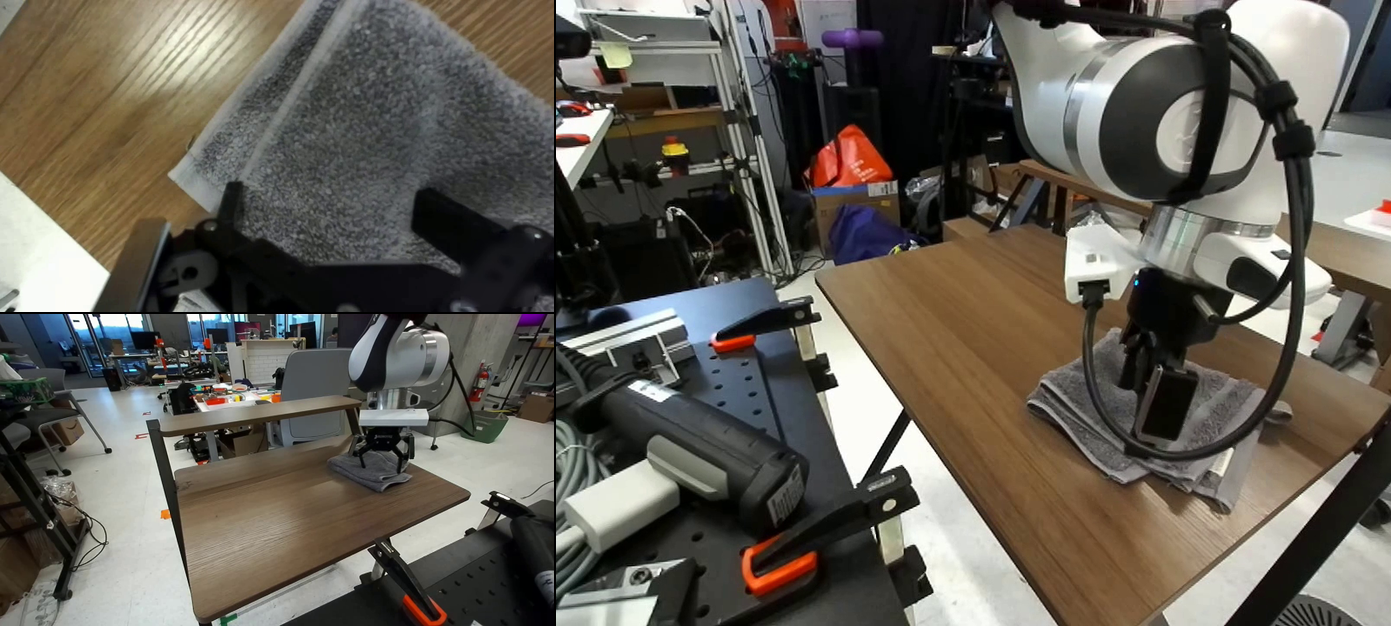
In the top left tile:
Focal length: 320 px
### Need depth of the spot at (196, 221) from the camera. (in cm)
16.6 centimeters

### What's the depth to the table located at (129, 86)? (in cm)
15.2 centimeters

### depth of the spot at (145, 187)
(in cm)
16.3 centimeters

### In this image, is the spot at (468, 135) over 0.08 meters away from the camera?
Yes

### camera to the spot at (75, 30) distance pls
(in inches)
5.8 inches

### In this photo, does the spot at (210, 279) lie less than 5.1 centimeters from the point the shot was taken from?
No

